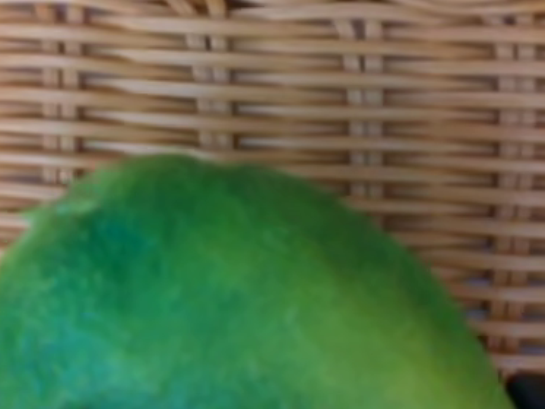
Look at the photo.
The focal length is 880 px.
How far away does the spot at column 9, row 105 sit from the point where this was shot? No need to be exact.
around 15 cm
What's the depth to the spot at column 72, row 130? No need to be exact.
around 15 cm
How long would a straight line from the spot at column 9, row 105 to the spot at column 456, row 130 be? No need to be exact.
around 8 cm
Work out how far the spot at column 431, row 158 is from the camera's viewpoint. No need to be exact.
around 15 cm
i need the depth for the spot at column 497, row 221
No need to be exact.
around 16 cm
